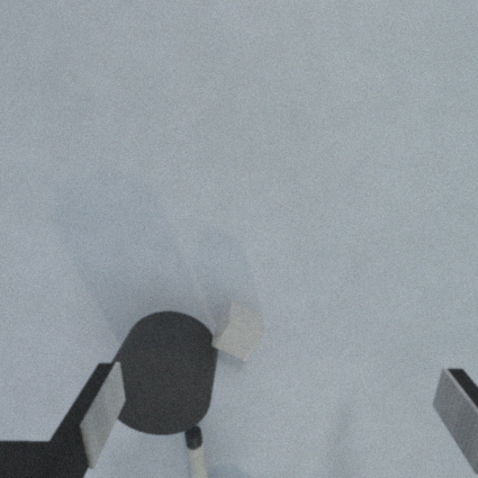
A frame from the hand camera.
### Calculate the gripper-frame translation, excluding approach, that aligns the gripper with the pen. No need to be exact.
40 mm to the left, 117 mm down

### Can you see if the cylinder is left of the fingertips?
yes

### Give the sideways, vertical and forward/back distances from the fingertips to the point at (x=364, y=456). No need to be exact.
60 mm to the right, 113 mm down, 64 mm forward

